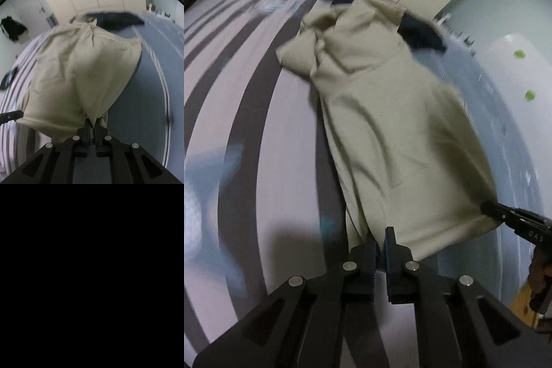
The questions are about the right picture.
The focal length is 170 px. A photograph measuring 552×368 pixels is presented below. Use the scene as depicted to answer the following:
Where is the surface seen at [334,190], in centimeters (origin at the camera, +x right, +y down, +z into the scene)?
(-3.4, 0.7, 17.7)

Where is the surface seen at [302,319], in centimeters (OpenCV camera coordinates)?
(-2.7, 5.3, 4.9)

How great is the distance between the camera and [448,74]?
42.2 cm

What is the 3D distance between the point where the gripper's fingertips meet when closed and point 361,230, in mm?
15

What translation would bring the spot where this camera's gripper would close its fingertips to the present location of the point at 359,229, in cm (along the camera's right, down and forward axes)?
(-1.6, 0.1, 0.3)

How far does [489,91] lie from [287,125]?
947mm

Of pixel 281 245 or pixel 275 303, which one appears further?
pixel 281 245

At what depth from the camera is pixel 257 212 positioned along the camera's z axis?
0.138 m

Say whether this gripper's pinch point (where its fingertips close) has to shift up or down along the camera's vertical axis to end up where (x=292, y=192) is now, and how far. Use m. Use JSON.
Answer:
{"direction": "up", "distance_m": 0.028}

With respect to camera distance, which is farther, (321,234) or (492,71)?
(492,71)

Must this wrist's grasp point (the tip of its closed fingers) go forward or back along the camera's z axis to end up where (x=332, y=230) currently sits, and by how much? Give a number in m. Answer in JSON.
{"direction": "forward", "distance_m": 0.033}

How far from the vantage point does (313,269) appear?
0.470 ft

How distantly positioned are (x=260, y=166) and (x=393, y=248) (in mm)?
146

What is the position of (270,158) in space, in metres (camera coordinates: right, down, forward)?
(-0.101, -0.027, 0.158)

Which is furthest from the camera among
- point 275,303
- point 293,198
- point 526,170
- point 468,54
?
point 468,54

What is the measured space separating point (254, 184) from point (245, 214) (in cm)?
3.0

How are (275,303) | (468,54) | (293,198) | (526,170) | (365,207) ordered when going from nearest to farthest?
(275,303), (365,207), (293,198), (526,170), (468,54)

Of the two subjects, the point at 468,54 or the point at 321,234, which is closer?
the point at 321,234

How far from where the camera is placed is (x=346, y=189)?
0.461ft

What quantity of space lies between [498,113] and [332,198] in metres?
0.806

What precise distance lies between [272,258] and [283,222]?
0.037 m

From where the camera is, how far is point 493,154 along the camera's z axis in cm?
37.8

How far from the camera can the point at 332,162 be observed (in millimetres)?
185

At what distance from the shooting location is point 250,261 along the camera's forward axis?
0.396 feet

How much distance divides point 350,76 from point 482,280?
0.374m

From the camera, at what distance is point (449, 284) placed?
6.2 cm

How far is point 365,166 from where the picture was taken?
140 millimetres
